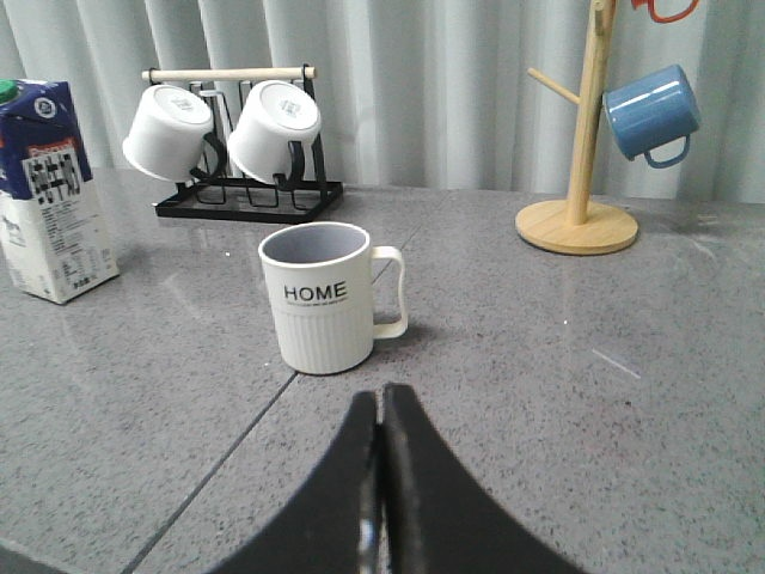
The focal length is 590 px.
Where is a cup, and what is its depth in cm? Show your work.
Pixel: (330, 340)
Edges: (323, 223), (354, 365)
Size in pixels = sqrt((354 - 323)^2 + (365 - 223)^2) = 145 px
Physical size ≈ 11.5 cm
Distance from the camera = focal length * physical size / size in pixels = 590 * 11.5 / 145 = 46.8 cm
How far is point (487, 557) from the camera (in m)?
0.062
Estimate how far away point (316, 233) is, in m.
0.467
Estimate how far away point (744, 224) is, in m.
0.644
